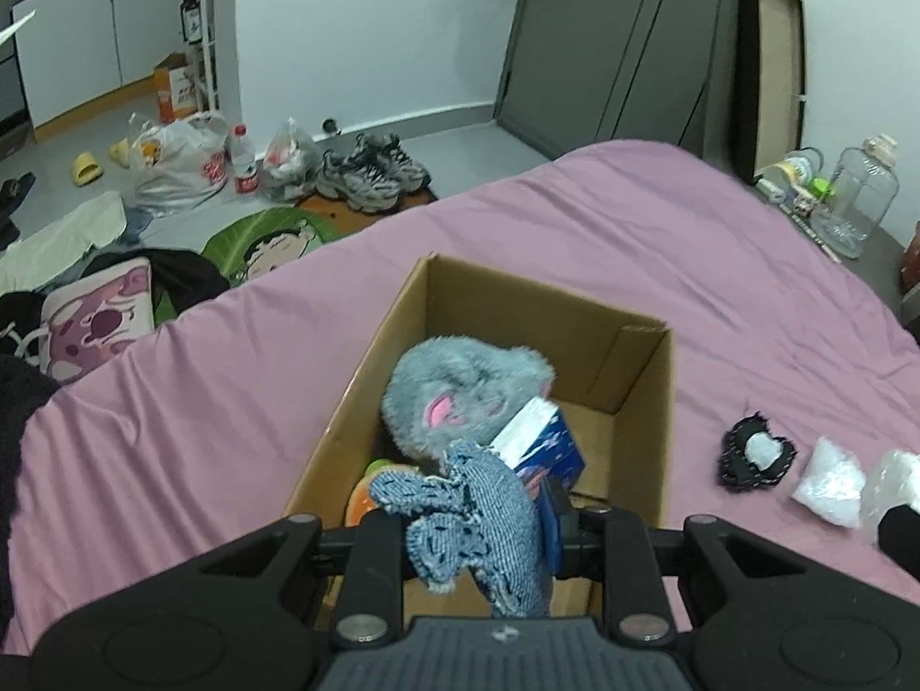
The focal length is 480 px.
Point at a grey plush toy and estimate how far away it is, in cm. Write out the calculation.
Location: (464, 394)
Opposite edges: (394, 442), (509, 347)
Span in pixels = √((509 − 394)² + (442 − 347)²) = 149 px
Actual span ≈ 8.4 cm
Depth = focal length × actual span ÷ span in pixels = 480 × 8.4 ÷ 149 = 27.1 cm
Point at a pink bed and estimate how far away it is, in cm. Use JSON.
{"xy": [574, 232], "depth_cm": 46.1}
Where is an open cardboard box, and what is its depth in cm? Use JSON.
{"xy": [645, 407], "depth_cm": 27.1}
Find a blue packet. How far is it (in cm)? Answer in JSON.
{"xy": [548, 452], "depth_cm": 23.8}
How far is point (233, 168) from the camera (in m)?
1.019
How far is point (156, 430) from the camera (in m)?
0.255
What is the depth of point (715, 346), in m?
0.397
